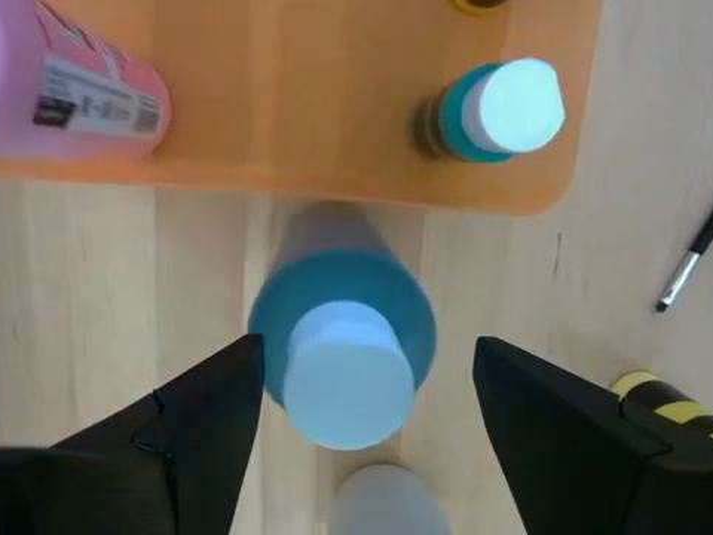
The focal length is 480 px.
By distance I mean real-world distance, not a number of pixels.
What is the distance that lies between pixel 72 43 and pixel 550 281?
9.56 inches

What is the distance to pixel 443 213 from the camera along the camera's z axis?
25.6 cm

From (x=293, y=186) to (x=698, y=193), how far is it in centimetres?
21.4

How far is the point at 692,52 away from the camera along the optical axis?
9.79 inches

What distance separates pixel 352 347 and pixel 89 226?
20.4cm

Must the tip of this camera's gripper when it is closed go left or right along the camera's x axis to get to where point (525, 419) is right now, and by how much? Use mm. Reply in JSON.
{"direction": "right", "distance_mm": 27}

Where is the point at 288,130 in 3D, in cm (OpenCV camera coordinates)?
(-3.4, -6.9, 23.9)

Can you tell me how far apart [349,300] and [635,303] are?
226 mm

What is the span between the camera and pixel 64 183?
23.5cm

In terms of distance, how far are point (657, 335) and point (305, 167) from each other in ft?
0.718

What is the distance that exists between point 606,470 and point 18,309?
0.281 meters

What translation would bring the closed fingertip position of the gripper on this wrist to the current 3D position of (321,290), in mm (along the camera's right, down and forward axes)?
(-11, -15, 6)

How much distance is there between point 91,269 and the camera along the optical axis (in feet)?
0.804

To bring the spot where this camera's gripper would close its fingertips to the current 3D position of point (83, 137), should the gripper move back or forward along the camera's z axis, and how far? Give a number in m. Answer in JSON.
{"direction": "forward", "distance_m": 0.041}

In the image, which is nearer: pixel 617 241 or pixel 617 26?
pixel 617 26

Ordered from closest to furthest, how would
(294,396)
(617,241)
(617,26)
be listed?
(294,396) < (617,26) < (617,241)

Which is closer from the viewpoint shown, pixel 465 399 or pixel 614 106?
pixel 614 106

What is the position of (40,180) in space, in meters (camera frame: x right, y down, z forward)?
(-0.159, -0.044, 0.230)

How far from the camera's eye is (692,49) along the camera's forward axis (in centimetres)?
24.8

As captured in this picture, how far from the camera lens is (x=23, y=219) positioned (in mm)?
236

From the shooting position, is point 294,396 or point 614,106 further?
point 614,106

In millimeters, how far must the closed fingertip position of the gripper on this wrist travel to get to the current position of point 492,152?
92

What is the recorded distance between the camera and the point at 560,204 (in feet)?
0.855

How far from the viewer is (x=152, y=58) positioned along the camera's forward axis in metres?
0.226

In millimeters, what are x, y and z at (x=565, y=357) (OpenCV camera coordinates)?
(118, 51, 280)

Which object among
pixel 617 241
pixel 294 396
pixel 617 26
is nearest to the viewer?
pixel 294 396

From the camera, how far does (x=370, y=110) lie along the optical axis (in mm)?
241
